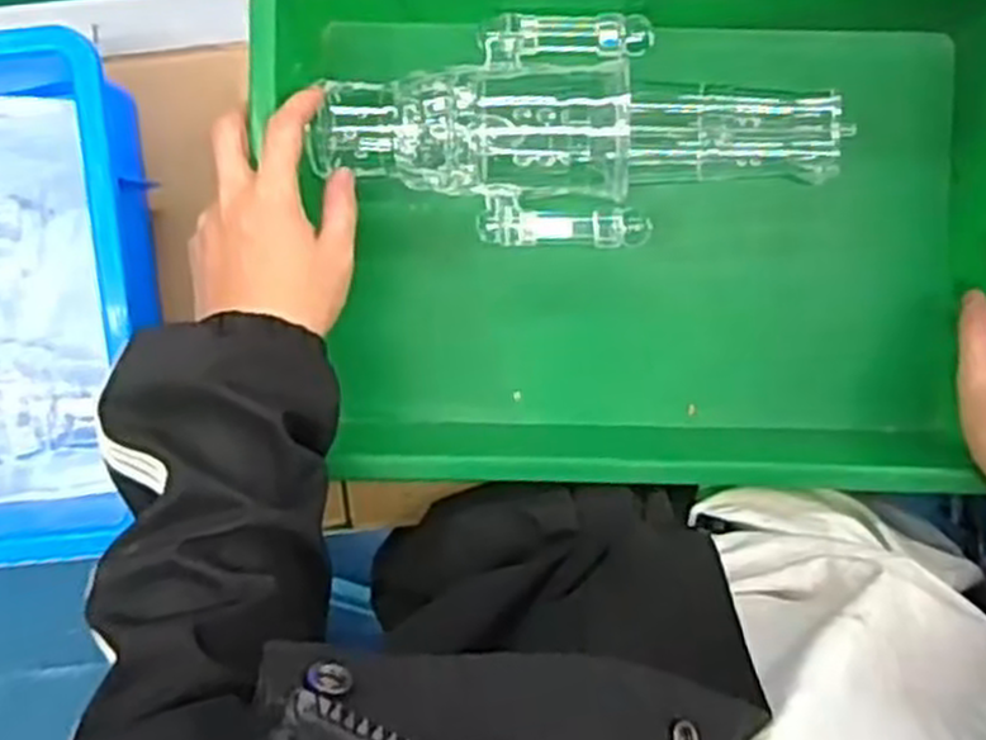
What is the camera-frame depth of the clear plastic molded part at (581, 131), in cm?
57.4
